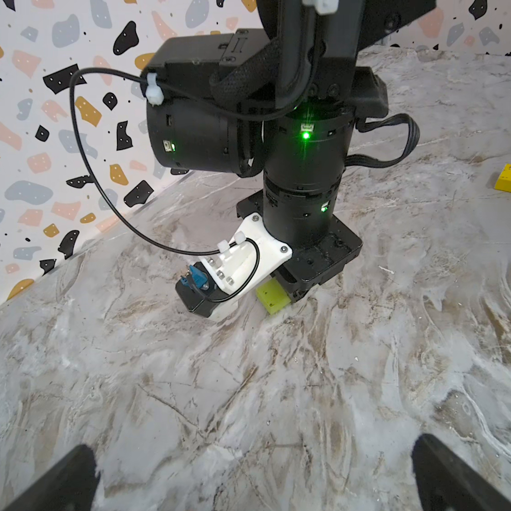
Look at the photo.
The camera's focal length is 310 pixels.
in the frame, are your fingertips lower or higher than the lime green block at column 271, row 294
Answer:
lower
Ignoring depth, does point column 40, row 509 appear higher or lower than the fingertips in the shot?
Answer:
lower
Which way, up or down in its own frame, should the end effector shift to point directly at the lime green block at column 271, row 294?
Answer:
down
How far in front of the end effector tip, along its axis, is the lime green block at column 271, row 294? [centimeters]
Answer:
23.3 cm
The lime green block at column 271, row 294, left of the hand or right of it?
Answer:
right
